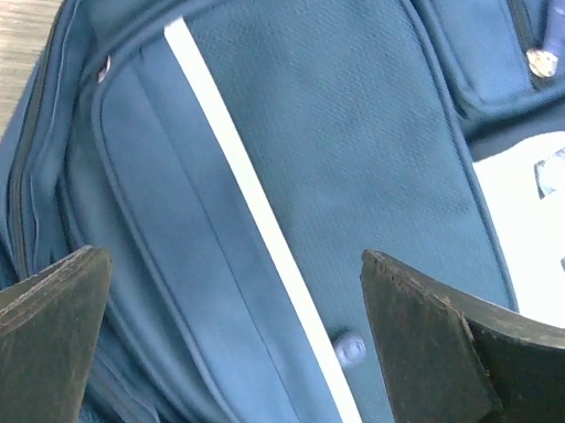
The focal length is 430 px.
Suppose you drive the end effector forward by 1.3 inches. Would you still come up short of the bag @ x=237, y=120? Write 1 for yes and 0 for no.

1

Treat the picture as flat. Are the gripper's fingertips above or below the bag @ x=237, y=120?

below

